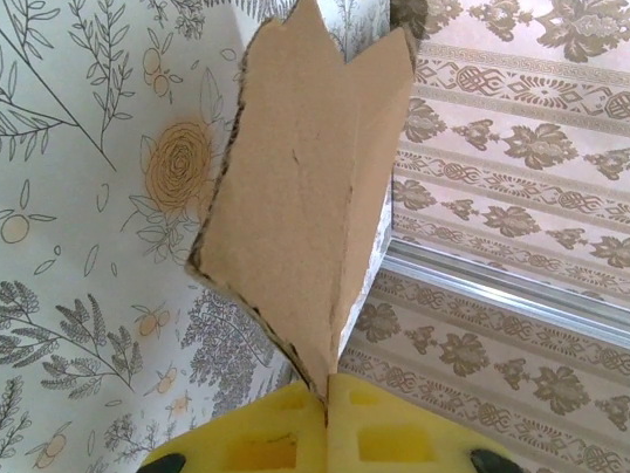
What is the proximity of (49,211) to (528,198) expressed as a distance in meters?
0.523

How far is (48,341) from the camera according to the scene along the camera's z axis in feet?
0.549

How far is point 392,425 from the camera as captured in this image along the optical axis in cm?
7.2

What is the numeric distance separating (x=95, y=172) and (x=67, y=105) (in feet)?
0.086

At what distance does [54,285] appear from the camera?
0.532 ft

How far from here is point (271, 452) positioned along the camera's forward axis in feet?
0.242

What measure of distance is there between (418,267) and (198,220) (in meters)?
0.553

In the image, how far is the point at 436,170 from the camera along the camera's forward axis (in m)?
0.572

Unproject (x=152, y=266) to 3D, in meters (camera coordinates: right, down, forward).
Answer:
(-0.074, 0.014, 0.209)

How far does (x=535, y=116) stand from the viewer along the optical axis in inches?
17.51

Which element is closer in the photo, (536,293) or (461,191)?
(461,191)

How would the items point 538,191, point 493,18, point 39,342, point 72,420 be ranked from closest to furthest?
1. point 39,342
2. point 72,420
3. point 493,18
4. point 538,191

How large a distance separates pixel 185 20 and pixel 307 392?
0.159 meters

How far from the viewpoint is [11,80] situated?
0.128 m

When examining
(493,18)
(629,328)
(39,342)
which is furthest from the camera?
(629,328)

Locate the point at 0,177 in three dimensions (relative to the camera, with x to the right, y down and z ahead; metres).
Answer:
(-0.092, -0.017, 0.133)

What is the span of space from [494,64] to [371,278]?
344 mm

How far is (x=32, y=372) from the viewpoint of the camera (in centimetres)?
16.4

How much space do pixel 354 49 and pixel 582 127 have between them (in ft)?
0.802

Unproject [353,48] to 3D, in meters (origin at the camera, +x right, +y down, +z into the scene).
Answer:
(0.029, -0.144, 0.348)

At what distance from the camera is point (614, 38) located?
0.355 meters

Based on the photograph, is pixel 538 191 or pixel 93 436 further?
pixel 538 191

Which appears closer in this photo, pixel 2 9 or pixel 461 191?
pixel 2 9
